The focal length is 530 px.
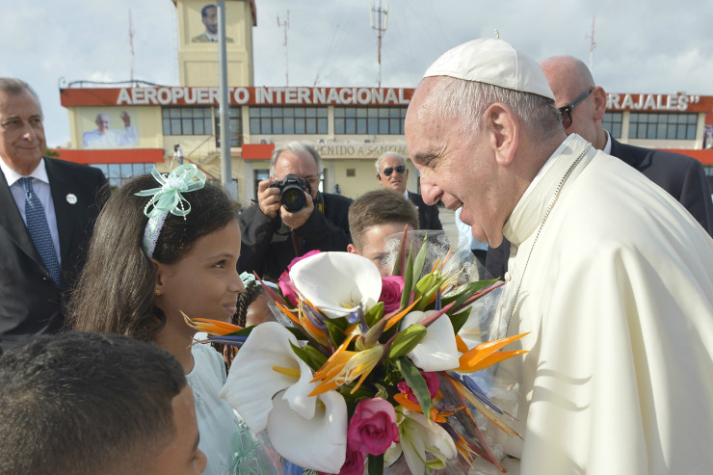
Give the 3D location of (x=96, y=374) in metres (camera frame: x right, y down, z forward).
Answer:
(-0.55, 0.29, 1.13)

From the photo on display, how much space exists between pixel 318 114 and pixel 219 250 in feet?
115

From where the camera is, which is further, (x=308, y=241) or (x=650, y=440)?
(x=308, y=241)

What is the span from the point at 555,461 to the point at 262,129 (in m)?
35.9

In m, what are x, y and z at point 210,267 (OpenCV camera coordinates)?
(-0.55, 0.11, 2.00)

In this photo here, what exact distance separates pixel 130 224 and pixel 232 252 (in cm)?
38

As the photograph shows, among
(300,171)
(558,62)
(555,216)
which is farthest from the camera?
(300,171)

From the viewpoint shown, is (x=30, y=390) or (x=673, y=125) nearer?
(x=30, y=390)

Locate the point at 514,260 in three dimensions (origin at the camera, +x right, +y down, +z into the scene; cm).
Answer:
(60, 9, 201)

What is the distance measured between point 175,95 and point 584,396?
37045 mm

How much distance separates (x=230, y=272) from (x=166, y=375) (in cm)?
81

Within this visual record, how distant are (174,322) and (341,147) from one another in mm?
32939

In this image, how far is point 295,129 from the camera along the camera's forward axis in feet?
118

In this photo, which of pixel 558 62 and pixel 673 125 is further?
pixel 673 125

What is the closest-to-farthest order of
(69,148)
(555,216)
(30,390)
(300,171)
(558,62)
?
1. (30,390)
2. (555,216)
3. (558,62)
4. (300,171)
5. (69,148)

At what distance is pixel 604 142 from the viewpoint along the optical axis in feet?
11.2

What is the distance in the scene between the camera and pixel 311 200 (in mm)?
3664

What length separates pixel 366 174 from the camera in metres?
35.7

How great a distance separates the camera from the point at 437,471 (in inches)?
54.6

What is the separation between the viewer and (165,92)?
115 ft

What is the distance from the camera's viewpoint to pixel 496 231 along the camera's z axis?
6.13 ft

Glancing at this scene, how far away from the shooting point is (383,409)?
122cm

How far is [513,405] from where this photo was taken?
1507 mm
